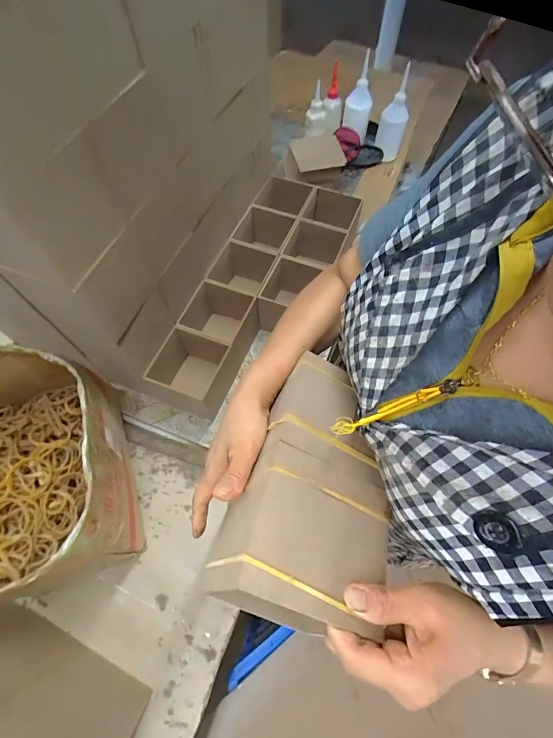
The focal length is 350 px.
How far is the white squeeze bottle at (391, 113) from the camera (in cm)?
93.4
